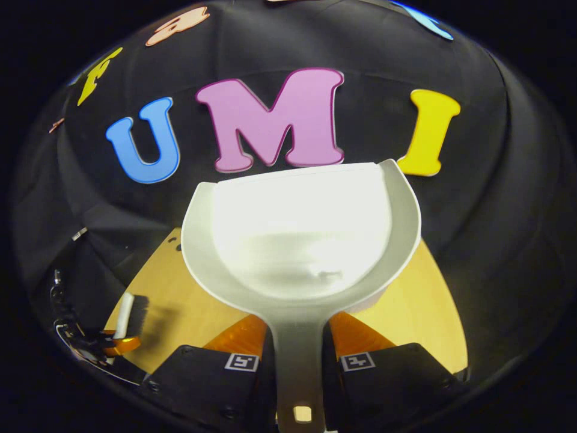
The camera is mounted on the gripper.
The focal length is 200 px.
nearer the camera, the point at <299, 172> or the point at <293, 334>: The point at <293, 334>.
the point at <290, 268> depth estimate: 15 cm.
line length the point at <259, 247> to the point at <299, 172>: 9 cm.
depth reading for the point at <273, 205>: 17 cm.
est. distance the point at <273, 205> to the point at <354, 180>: 8 cm.
